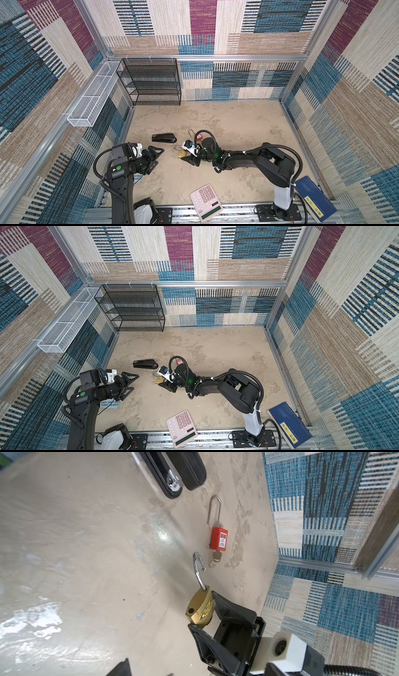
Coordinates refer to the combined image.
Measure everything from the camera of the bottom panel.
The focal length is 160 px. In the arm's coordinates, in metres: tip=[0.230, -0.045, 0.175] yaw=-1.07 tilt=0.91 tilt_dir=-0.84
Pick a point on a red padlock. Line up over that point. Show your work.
Red padlock: pixel (219, 538)
Spot straight below the gripper: (84, 599)
Gap right in the image ≈ 0.260 m
Gap up in the image ≈ 0.056 m
Image right, in the arm's axes = (cos(yaw), sin(yaw)) = (cos(-1.07), sin(-1.07)) = (0.480, -0.877)
Image up, in the arm's axes = (-sin(yaw), cos(yaw)) = (0.877, 0.480)
Move = gap right × image right + gap up × image up = 0.260 × (0.480, -0.877) + 0.056 × (0.877, 0.480) = (0.174, -0.201) m
Target = tip + move = (0.230, -0.045) + (0.174, -0.201) = (0.404, -0.246) m
Length of the move = √(0.174² + (-0.201)²) = 0.266 m
Lined up before the move (within 0.02 m)? 0.266 ≥ 0.02, so no
